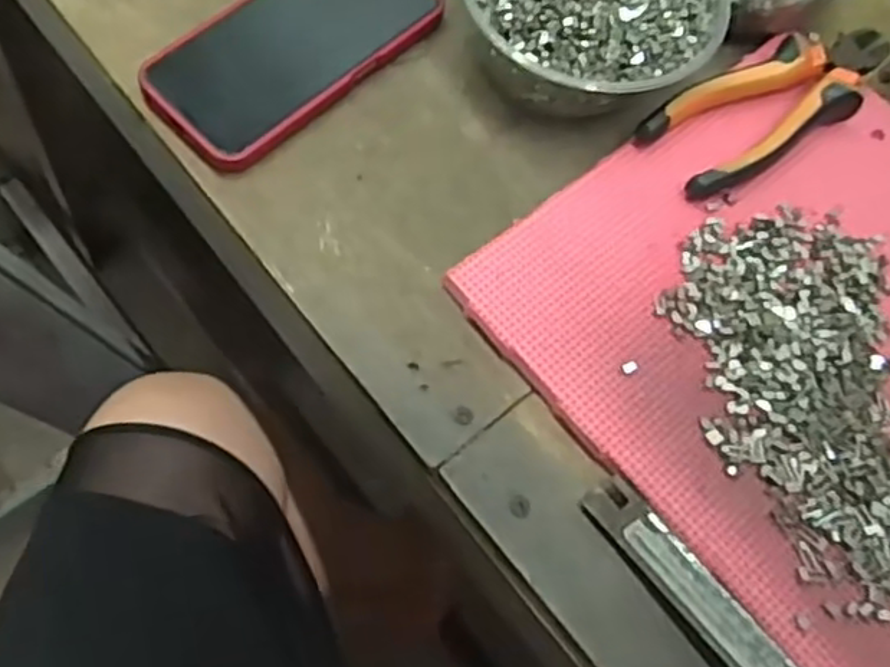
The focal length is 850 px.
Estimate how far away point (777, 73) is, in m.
0.43
